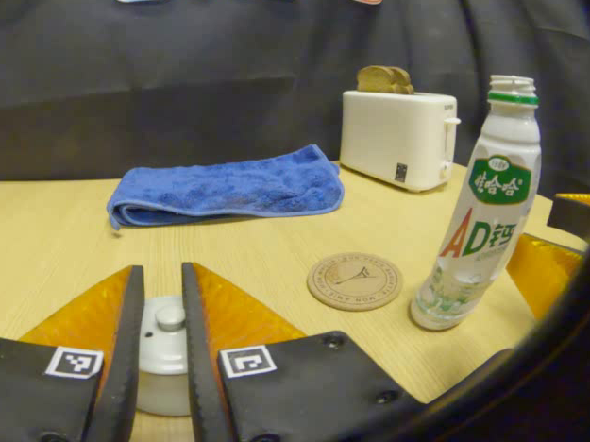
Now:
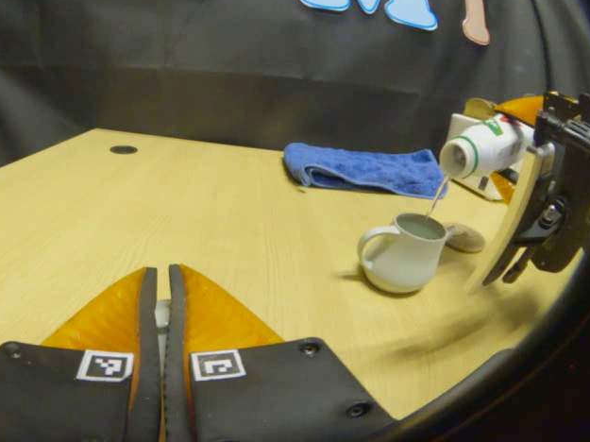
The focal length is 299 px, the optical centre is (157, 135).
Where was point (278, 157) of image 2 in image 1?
[113, 189]
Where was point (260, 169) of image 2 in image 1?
[83, 209]
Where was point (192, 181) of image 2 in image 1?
out of view
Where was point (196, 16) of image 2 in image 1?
[3, 42]
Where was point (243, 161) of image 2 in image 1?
[70, 199]
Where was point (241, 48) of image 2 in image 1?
[52, 69]
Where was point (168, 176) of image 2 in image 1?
out of view
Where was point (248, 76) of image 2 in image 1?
[65, 99]
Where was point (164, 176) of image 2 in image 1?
out of view
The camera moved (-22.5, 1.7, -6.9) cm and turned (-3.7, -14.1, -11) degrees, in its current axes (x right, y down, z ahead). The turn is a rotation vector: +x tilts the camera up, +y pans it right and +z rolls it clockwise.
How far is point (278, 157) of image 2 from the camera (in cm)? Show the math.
Same point in image 1: (113, 189)
Lens distortion: too large to triangulate
Depth by eye: about 63.3 cm
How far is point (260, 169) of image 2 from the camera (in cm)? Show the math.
Same point in image 1: (83, 209)
Lens distortion: too large to triangulate
Depth by eye: about 55.8 cm
